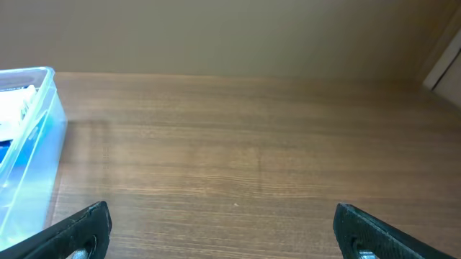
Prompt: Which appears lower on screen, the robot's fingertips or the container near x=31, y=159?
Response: the robot's fingertips

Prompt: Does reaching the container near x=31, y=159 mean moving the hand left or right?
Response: left

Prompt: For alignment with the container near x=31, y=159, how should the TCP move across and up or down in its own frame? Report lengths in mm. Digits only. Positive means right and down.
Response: [-217, 65]

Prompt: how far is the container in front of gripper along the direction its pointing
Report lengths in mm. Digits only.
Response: 143

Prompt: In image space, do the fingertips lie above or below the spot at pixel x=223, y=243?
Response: above

